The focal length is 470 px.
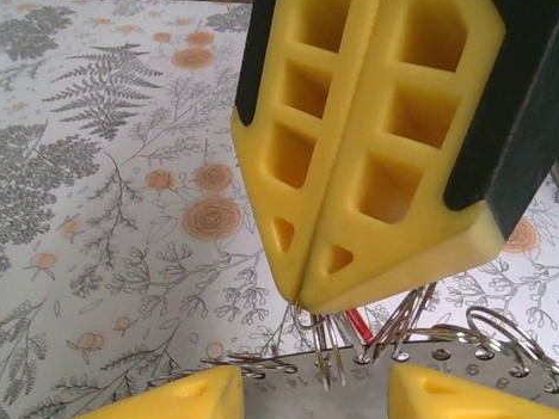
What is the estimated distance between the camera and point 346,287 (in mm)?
79

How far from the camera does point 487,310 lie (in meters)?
0.256

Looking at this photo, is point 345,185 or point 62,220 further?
point 62,220

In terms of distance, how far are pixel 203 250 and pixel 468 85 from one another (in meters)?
0.252

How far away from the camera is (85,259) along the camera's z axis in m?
0.295

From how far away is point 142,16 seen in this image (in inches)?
20.91

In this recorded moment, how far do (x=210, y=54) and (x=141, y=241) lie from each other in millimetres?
245

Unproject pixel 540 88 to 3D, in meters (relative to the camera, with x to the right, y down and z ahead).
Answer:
(0.036, -0.016, 0.061)

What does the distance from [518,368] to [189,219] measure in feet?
0.785

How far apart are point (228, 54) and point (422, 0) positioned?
0.432 m

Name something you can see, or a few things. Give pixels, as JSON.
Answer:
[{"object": "keys", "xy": [400, 320]}]

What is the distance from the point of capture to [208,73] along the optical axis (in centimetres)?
44.8

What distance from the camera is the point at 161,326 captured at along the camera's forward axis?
26.2cm

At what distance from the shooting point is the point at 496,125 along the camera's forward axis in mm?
61

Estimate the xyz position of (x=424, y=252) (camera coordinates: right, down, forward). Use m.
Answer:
(0.022, 0.007, 0.070)

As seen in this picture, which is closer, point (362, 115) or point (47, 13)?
point (362, 115)

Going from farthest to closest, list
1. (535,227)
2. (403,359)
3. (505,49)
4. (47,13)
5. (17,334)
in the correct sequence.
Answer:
(47,13) → (535,227) → (17,334) → (403,359) → (505,49)

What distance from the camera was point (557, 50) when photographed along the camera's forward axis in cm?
6.0
